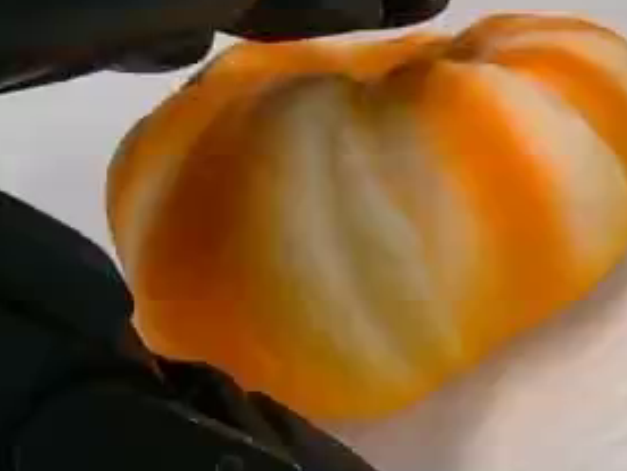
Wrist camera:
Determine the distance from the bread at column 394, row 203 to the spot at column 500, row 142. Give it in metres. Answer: 0.02 m
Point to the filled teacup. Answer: Filled teacup not visible
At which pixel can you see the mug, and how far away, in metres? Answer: Can't see any mug
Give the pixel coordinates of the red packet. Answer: Not found
